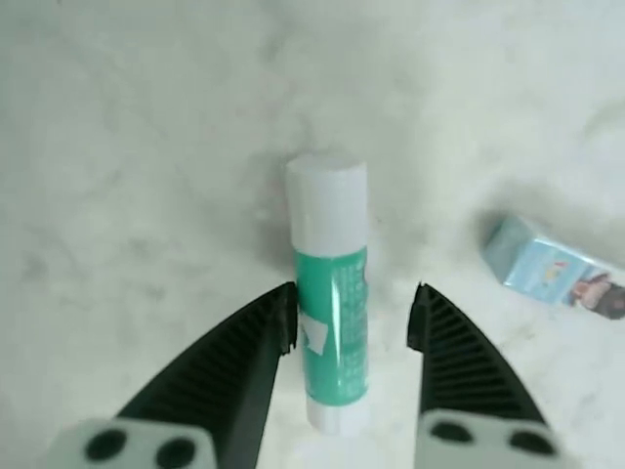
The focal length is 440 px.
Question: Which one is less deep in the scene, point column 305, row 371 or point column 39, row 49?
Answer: Should be point column 39, row 49.

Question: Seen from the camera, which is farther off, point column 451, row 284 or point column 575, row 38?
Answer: Point column 451, row 284 is farther.

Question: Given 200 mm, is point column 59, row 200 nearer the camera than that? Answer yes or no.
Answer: Yes

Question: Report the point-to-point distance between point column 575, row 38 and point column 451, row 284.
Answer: Looks like 81 mm.

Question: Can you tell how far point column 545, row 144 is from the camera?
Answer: Roughly 132 mm.

